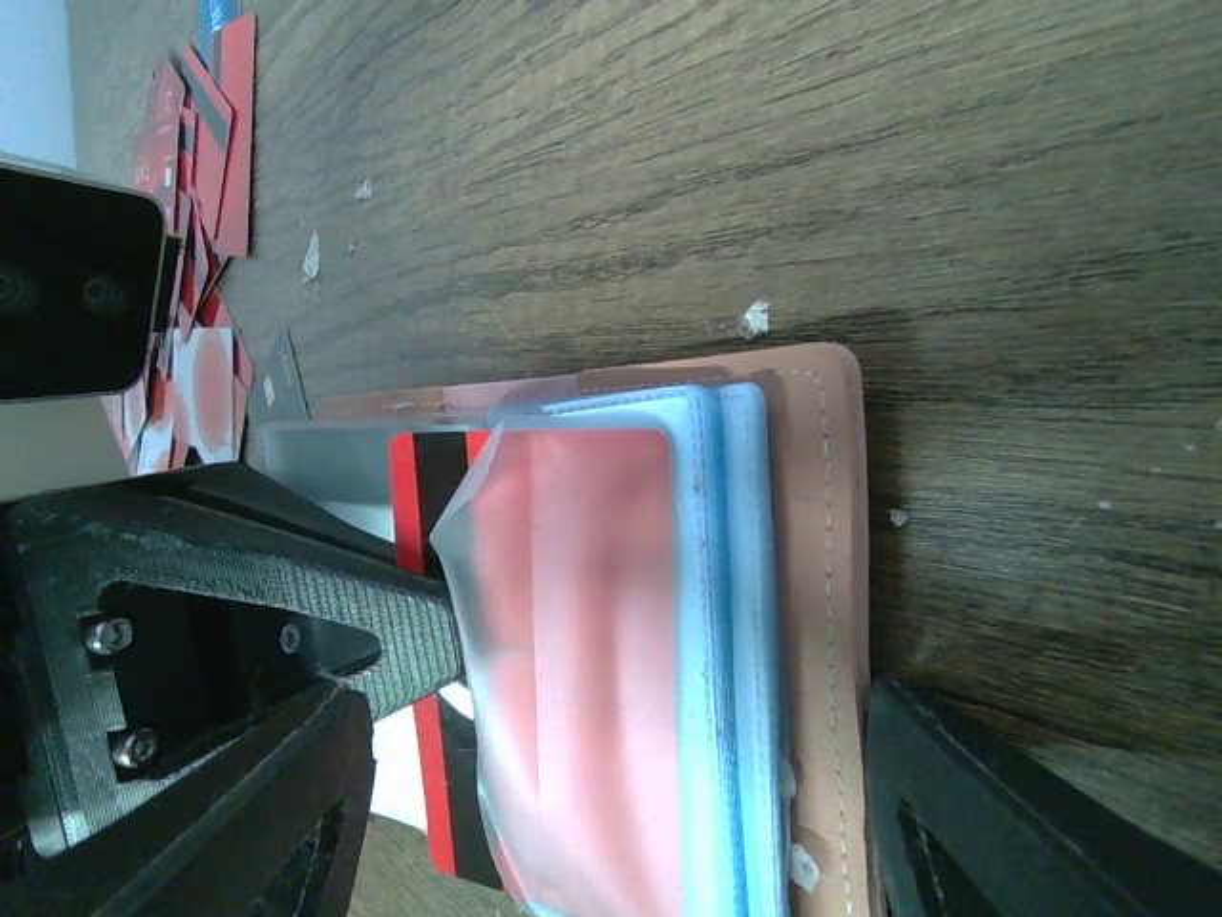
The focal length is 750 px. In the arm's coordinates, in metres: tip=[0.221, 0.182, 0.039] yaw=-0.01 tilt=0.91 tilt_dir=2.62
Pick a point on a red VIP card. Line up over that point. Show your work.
Red VIP card: pixel (210, 104)
Where the gripper would land: (686, 703)
Offset right in the picture ≈ -0.268 m
Offset up in the picture ≈ 0.170 m
Picture right, in the arm's axes = (cos(yaw), sin(yaw)) = (cos(-0.01), sin(-0.01)) = (1.000, -0.010)
Picture up, in the arm's axes = (-sin(yaw), cos(yaw)) = (0.010, 1.000)
Move = offset right × picture right + offset up × picture up = -0.268 × (1.000, -0.010) + 0.170 × (0.010, 1.000) = (-0.266, 0.173) m
New position = tip + move = (0.221, 0.182) + (-0.266, 0.173) = (-0.045, 0.355) m
Length of the move = √((-0.266)² + 0.173²) = 0.317 m
Lined up before the move (within 0.02 m)? 0.317 ≥ 0.02, so no
